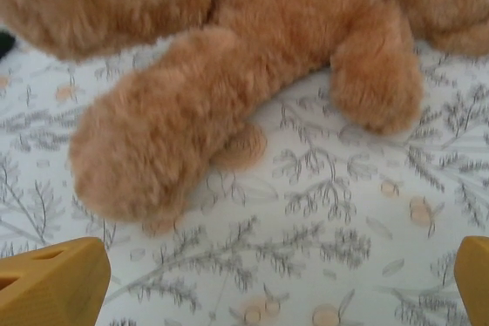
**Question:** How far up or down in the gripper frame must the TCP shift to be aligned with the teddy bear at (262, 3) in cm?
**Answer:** 5.1 cm up.

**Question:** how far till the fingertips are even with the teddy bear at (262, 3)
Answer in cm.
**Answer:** 12.9 cm.

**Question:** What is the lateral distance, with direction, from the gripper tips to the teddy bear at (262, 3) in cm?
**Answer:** 1.0 cm left.

